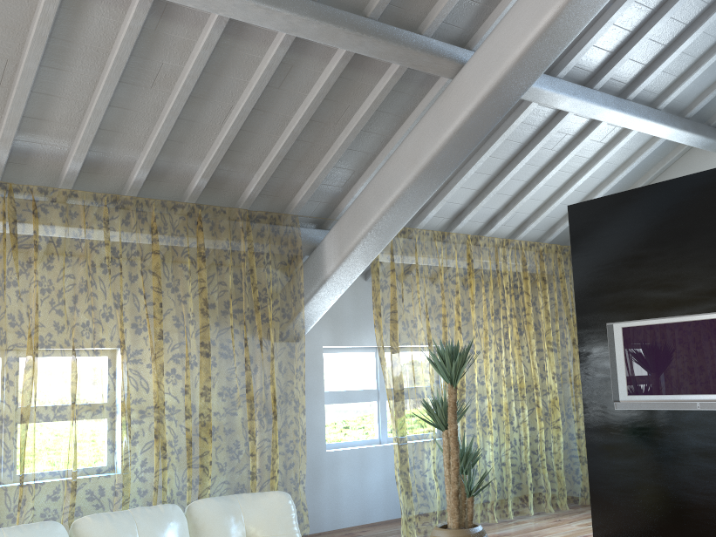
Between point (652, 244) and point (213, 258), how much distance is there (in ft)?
23.3

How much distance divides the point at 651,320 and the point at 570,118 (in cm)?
182

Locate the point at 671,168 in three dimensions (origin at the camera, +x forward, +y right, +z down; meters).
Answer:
(7.25, 2.99, -0.95)

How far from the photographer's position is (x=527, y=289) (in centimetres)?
2052

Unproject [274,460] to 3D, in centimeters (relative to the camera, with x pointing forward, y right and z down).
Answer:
(1384, -149, 342)

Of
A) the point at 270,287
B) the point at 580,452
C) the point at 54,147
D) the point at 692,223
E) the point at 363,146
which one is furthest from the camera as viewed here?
the point at 580,452

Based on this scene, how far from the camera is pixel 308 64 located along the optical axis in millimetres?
4884

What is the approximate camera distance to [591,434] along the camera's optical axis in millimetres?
5841

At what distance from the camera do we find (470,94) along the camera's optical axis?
189 inches

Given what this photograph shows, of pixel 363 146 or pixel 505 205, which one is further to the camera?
pixel 505 205

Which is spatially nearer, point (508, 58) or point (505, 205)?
point (508, 58)

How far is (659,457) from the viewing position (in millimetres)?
5362

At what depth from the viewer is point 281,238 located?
453 inches

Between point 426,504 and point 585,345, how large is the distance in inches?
270

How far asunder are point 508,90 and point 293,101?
1.41 metres

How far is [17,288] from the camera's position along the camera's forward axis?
1013cm

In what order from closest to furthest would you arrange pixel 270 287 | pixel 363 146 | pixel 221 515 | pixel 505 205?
pixel 221 515
pixel 363 146
pixel 505 205
pixel 270 287

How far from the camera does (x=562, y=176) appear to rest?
6.95 meters

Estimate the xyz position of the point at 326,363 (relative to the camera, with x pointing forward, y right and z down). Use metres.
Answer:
(7.18, -0.29, 0.88)

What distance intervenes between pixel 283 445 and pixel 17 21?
8037mm

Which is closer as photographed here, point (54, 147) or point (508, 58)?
point (508, 58)

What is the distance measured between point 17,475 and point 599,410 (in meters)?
7.25

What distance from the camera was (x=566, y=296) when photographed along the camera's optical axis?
2141 centimetres
